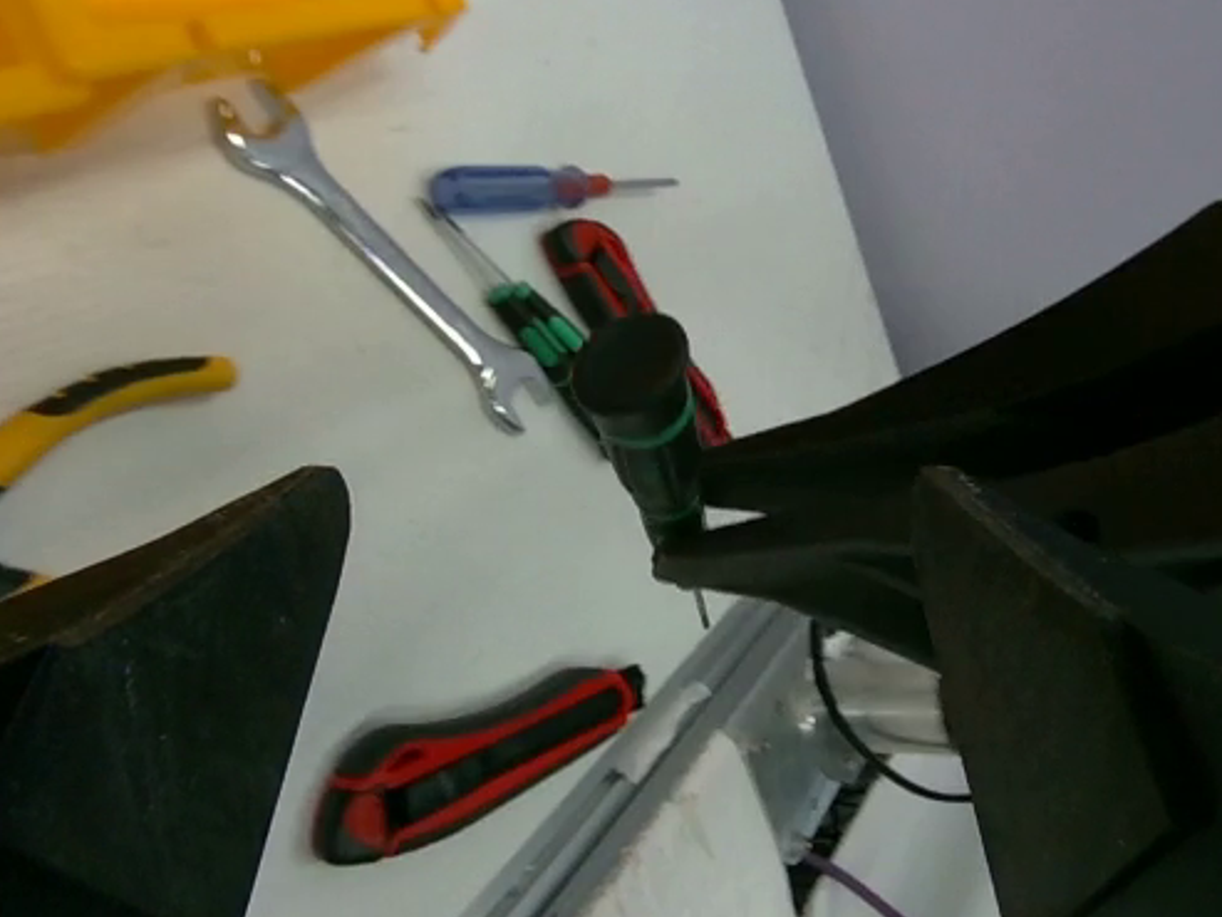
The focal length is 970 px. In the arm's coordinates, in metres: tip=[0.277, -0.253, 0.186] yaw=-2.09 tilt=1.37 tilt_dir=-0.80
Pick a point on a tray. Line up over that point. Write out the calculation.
Tray: at (236, 21)
Going straight down, the gripper lands at: (89, 589)
Gap right in the picture ~ -0.025 m, ignoring height (the point only appears right of the landing spot because of the viewpoint)
Gap up in the picture ~ 0.127 m
Picture right, in the arm's axes = (cos(yaw), sin(yaw)) = (cos(-2.09), sin(-2.09)) = (-0.496, -0.868)
Picture up, in the arm's axes = (-sin(yaw), cos(yaw)) = (0.868, -0.496)
Move = gap right * picture right + gap up * picture up = -0.025 * (-0.496, -0.868) + 0.127 * (0.868, -0.496) = (0.123, -0.041) m
Target = tip + move = (0.277, -0.253) + (0.123, -0.041) = (0.400, -0.294) m
Distance to move = sqrt(0.123**2 + (-0.041)**2) = 0.130 m
Lined up to begin with (within 0.02 m)? 0.130 >= 0.02, so no
